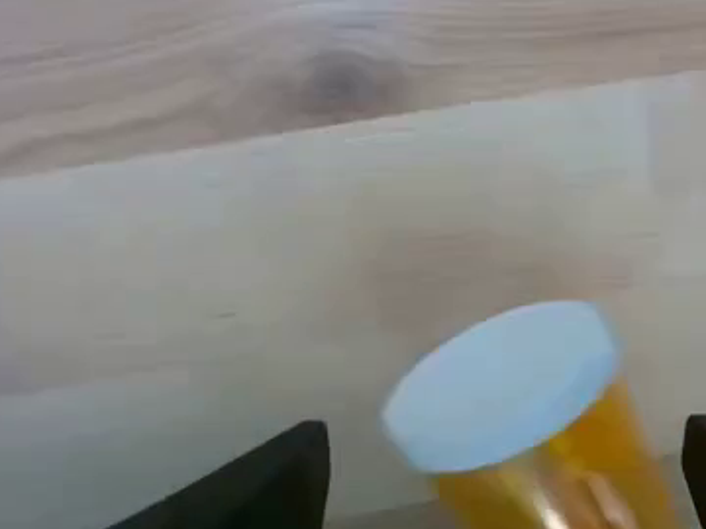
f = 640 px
Where does the tipped medicine bottle seen at 548,475 sit laterally compared with the fingertips? -> Right by 0.9 centimeters.
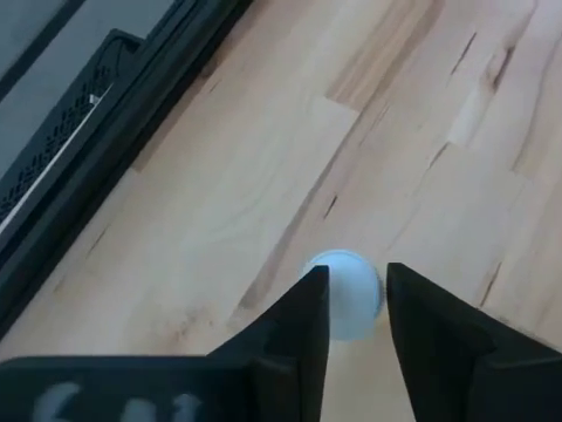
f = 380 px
Where does the white cap sit laterally compared with the fingertips? -> Left by 0.3 centimeters.
